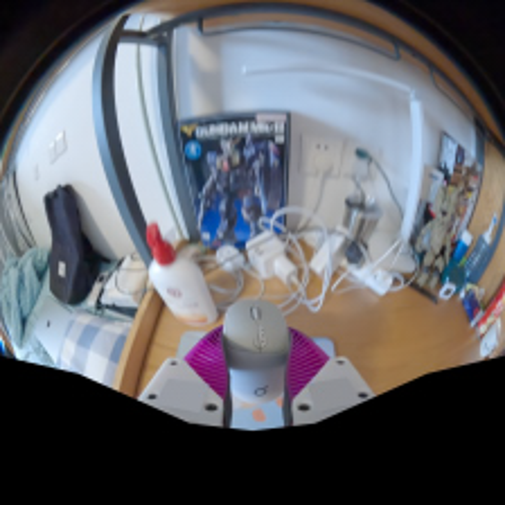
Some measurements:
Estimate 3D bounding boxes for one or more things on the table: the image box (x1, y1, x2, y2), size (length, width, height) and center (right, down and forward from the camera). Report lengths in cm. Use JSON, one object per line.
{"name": "white bottle", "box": [147, 223, 219, 327], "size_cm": [7.4, 2.5, 19.8], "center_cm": [-9.9, 5.6, 26.5]}
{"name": "white power adapter", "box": [246, 230, 298, 284], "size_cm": [10.1, 6.5, 6.5], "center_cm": [3.6, 2.4, 38.3]}
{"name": "white power adapter", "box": [216, 246, 246, 273], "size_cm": [8.8, 5.5, 6.9], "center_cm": [-4.6, 0.7, 40.5]}

